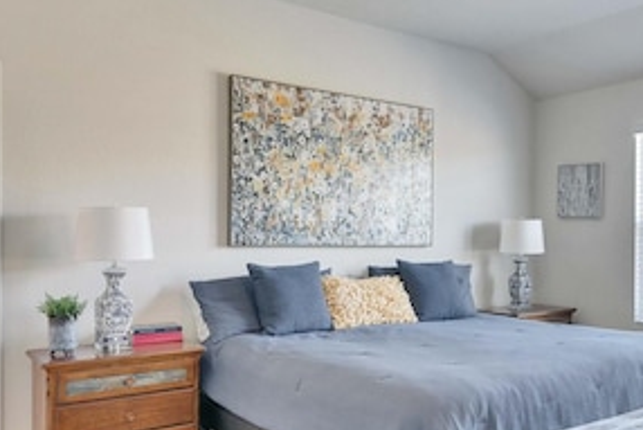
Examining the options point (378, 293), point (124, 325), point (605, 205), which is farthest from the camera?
point (605, 205)

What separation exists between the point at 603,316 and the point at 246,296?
277 centimetres

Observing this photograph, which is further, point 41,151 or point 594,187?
point 594,187

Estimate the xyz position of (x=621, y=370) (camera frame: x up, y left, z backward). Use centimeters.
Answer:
(-68, -132, -273)

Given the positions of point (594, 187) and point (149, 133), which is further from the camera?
point (594, 187)

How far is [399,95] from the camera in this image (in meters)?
4.81

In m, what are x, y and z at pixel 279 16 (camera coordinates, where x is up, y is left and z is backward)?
(1.23, 0.22, -4.38)

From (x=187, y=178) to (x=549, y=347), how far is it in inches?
89.1

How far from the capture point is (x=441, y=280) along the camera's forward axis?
14.3ft

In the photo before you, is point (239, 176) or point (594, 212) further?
point (594, 212)

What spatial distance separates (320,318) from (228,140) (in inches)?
47.3

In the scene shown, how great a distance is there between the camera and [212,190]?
416 centimetres

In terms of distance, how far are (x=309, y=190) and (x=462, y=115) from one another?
1.48 m

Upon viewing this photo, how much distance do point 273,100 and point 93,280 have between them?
57.2 inches

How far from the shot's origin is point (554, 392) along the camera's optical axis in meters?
2.51

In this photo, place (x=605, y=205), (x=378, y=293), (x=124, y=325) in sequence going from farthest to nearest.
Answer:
(x=605, y=205), (x=378, y=293), (x=124, y=325)

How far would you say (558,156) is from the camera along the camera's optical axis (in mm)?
5310

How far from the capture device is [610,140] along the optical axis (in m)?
4.87

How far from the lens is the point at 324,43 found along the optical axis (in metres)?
4.53

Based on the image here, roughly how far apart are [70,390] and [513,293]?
3.15m

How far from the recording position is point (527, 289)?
5.00 metres

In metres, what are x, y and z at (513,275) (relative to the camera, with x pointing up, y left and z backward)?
(-0.47, -1.51, -5.05)

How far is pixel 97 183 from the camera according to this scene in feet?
12.6
